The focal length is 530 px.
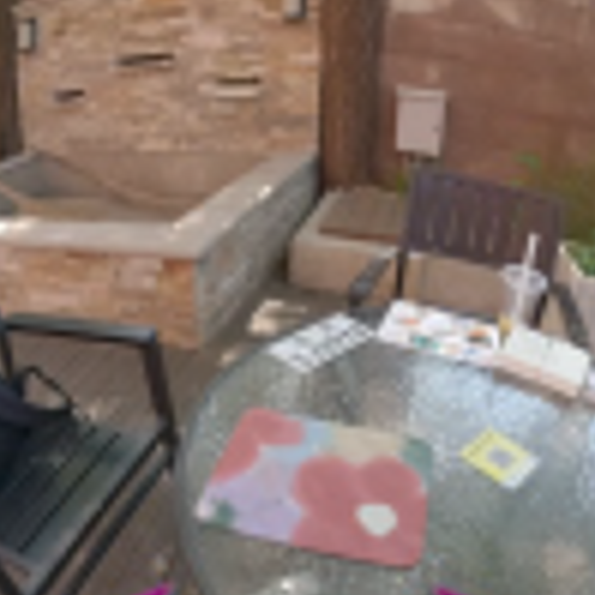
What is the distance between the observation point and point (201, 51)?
331.8 centimetres

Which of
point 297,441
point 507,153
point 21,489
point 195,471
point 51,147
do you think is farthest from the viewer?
point 51,147

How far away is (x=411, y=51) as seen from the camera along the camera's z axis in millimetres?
3210

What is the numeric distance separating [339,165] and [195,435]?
2.927 metres

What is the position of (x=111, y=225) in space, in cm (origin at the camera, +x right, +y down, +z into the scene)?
(-80.6, -34.0, 219.9)

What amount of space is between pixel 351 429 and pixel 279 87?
3.116 meters

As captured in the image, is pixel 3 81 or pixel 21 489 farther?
pixel 3 81

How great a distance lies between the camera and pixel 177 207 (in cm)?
362.4

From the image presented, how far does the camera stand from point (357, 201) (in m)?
3.163

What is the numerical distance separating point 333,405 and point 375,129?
121.45 inches

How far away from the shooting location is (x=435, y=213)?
152.7 centimetres

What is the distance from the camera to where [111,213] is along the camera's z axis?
3476 mm

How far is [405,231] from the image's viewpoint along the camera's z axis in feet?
5.129

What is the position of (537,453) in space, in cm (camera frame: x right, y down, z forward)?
(33.3, 20.3, 64.7)

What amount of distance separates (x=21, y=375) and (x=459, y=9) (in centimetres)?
331.2

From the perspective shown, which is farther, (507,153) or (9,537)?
(507,153)

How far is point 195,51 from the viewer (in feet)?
10.914

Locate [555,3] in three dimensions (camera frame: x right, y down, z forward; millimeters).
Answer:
(1674, -2088, 2778)

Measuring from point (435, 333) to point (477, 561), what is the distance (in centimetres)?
47.1

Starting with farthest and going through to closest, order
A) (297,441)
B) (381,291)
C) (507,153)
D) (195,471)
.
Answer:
(507,153) > (381,291) > (297,441) > (195,471)

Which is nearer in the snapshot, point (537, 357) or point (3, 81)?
point (537, 357)

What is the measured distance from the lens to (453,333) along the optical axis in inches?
36.04

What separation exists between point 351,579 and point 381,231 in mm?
2348
